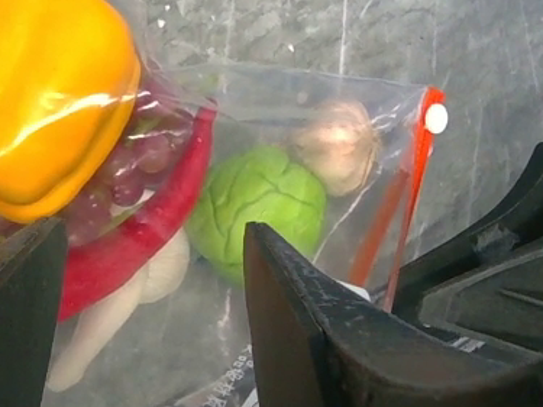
How far off is the surface at (186, 370) from the surface at (183, 349) in cm? Answer: Looks like 1.2 cm.
Is the surface at (303, 264) in excess of 30 cm from the lens? Answer: nope
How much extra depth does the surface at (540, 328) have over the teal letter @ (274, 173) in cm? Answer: I can't see the teal letter here.
How far is the orange-yellow bell pepper from where the picture was taken in cm? Answer: I'd say 19.0 cm.
Where in the image can you see a curved red chilli? Answer: (152, 229)
